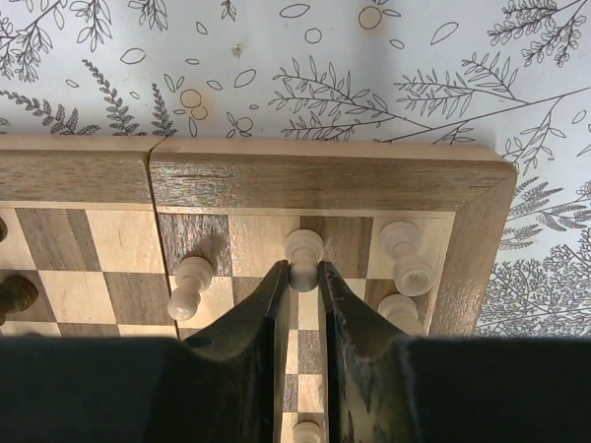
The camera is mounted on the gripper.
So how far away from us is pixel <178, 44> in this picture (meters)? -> 0.152m
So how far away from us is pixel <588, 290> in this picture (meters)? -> 0.199m
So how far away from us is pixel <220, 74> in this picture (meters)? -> 0.157m
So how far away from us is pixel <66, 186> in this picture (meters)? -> 0.154m
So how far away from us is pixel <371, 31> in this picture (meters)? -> 0.147m
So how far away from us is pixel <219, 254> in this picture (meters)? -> 0.166m
